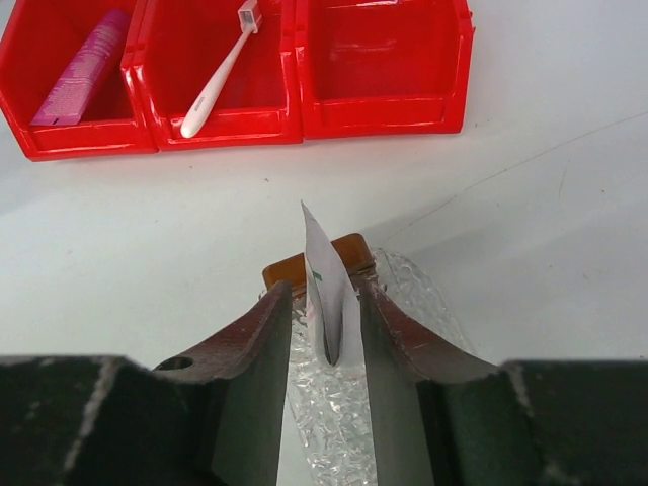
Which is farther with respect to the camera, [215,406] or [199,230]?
[199,230]

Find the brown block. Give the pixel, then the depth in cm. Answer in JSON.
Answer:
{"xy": [349, 251], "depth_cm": 21.6}

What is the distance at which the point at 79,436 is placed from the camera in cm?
3.1

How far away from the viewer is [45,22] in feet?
1.144

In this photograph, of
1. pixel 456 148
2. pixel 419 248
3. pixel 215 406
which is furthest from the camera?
pixel 456 148

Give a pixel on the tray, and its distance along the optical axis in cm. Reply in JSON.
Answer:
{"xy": [410, 294], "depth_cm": 28.3}

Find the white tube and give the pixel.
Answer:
[334,294]

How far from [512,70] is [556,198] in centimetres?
12.6

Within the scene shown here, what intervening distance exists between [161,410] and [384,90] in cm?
34.6

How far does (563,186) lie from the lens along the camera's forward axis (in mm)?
298

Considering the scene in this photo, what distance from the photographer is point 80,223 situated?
343 mm

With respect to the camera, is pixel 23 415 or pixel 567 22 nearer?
pixel 23 415

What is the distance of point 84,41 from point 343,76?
26.4 centimetres

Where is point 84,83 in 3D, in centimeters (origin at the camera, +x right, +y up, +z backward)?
(-21.2, 14.1, -33.9)

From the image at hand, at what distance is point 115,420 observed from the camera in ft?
0.117

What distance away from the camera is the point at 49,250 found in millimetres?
337

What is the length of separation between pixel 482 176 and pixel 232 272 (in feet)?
0.687

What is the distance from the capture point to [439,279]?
11.24 inches

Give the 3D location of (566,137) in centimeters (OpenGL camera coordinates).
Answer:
(18.9, 8.6, -31.2)

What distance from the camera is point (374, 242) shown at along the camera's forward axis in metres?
0.302
